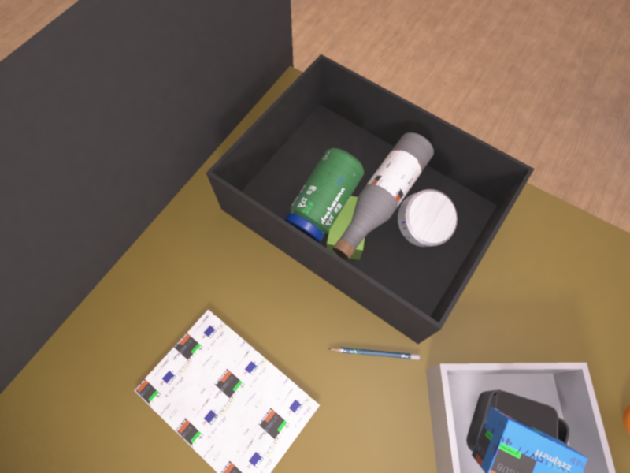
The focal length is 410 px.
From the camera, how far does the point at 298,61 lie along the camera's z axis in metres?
1.788

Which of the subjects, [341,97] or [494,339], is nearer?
[494,339]

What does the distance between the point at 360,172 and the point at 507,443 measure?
408 mm

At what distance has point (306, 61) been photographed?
5.868 ft

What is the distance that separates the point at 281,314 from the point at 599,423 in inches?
17.82

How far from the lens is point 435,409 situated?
1.889 ft

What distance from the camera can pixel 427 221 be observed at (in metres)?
0.610

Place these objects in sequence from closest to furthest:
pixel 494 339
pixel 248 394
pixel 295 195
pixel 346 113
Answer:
pixel 248 394 < pixel 494 339 < pixel 295 195 < pixel 346 113

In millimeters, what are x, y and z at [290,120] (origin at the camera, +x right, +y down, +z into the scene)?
(-44, -212, 748)

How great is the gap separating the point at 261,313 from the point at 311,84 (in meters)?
0.411

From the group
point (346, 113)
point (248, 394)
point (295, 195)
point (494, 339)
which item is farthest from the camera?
point (346, 113)

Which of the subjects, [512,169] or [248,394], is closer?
[248,394]

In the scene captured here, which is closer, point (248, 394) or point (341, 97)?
point (248, 394)

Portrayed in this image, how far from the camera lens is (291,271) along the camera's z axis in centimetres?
68.2

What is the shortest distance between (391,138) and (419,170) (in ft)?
0.453

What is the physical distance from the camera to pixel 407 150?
0.649 metres

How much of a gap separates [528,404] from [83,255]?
25.94 inches

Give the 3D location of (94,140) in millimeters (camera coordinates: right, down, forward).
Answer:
(-276, -119, 512)

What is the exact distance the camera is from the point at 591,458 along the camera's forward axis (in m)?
0.537

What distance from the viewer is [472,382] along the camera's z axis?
0.613m

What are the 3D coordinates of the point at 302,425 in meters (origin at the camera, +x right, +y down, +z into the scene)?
(-0.018, 0.267, 0.580)

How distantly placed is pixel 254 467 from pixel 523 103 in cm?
173.0

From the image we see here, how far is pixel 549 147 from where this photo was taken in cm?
162.6
